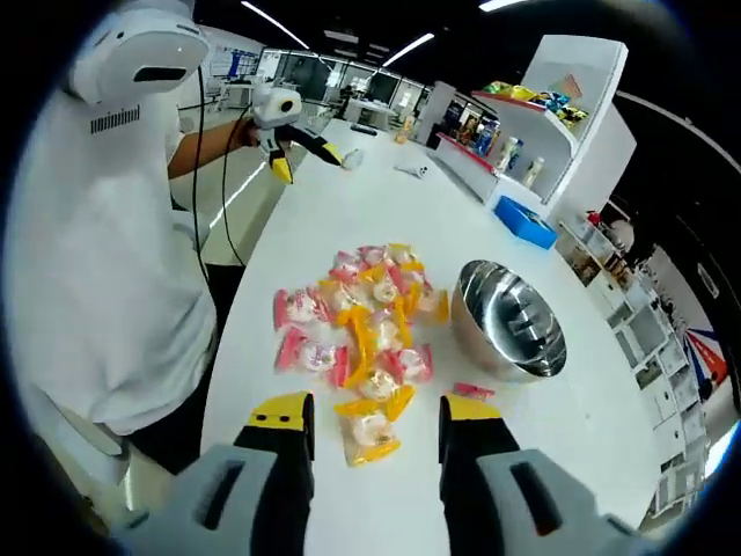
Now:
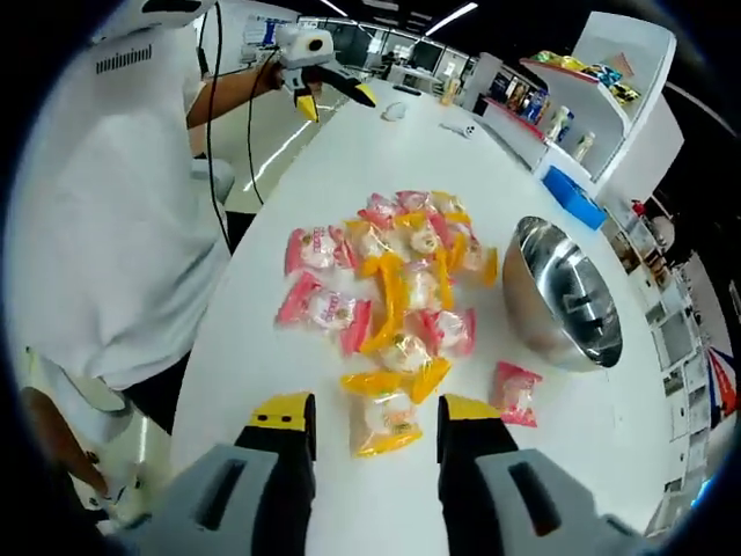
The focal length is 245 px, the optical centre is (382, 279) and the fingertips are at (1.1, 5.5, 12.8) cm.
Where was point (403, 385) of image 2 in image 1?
[380, 408]
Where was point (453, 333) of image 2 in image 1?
[414, 365]
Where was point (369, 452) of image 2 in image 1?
[361, 461]
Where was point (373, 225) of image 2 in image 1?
[342, 283]
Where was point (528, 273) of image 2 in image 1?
[469, 314]
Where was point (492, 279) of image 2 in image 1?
[445, 316]
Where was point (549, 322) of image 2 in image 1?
[491, 350]
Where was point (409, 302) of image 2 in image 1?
[376, 346]
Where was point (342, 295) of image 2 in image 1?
[324, 344]
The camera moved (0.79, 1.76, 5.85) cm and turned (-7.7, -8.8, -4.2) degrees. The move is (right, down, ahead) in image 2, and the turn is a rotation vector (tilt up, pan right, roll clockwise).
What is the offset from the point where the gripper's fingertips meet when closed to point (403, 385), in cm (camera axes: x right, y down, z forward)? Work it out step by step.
In image 1: (380, 408)
Lens distortion: too large to triangulate
Estimated depth ≈ 17.3 cm
Right of the camera ≈ 1.6 cm
Down from the camera ≈ 8.1 cm
Offset = (right, down, depth) - fingertips = (1.6, 8.1, 17.3) - (1.1, 5.5, 12.8) = (0.5, 2.6, 4.5) cm
If I closed now, would that point be between the fingertips? no
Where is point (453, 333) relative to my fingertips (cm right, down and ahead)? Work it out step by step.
In image 1: (414, 365)
Lens distortion: small
Without the rotation = (414, 365) rotated by (7.7, 8.8, 4.2) degrees = (446, 335)
Parallax in x = 446 - 453 = -7 px, too small to triangulate
Estimated depth ≈ 20.3 cm
Right of the camera ≈ 6.2 cm
Down from the camera ≈ 4.7 cm
Offset = (right, down, depth) - fingertips = (6.2, 4.7, 20.3) - (1.1, 5.5, 12.8) = (5.1, -0.8, 7.5) cm
If I closed now, would that point be between the fingertips? no
